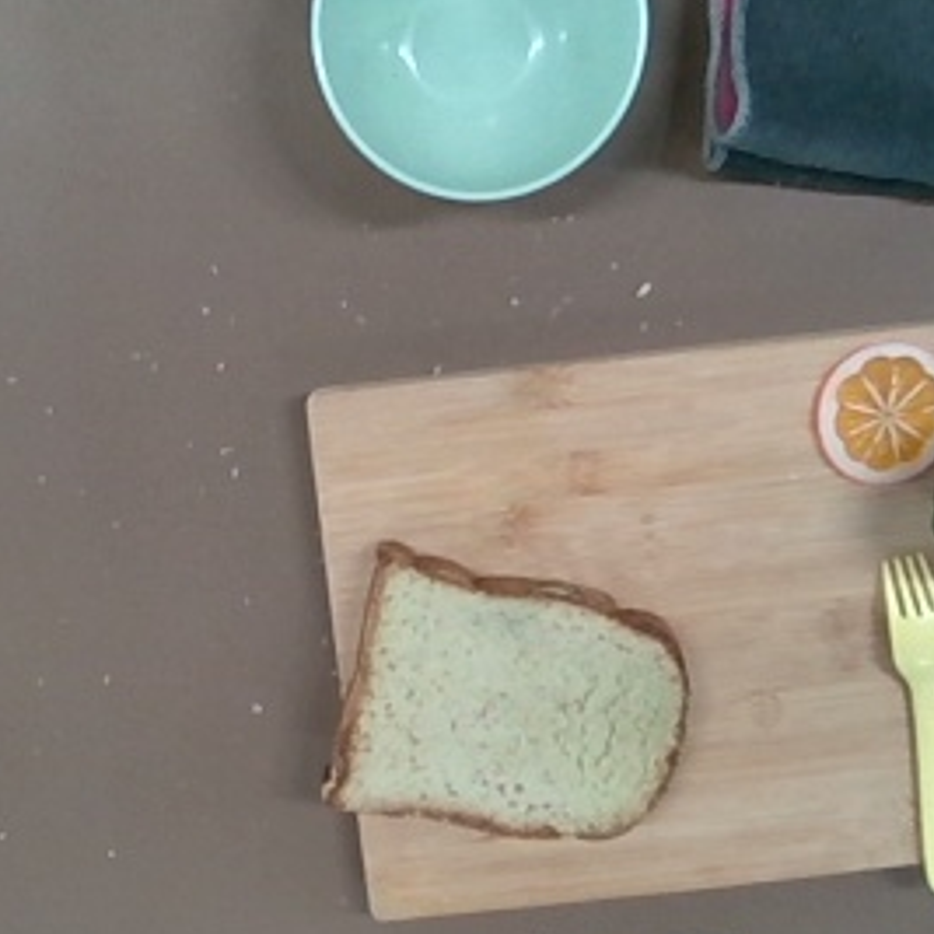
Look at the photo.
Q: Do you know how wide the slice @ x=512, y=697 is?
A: 13.7 centimetres
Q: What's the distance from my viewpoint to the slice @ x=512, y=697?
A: 56.0 centimetres
